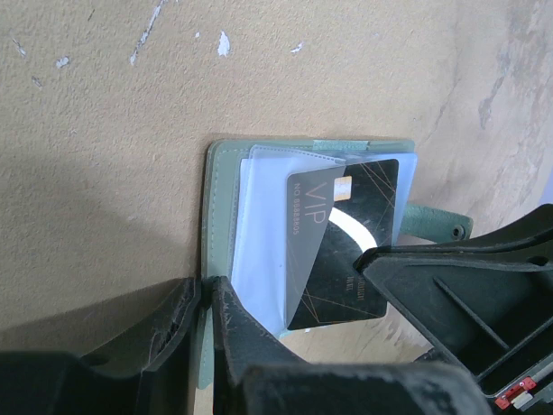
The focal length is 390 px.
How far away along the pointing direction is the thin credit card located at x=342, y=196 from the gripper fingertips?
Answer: roughly 2 inches
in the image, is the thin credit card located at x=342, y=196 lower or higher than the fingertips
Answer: higher
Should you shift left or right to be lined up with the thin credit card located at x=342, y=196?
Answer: right
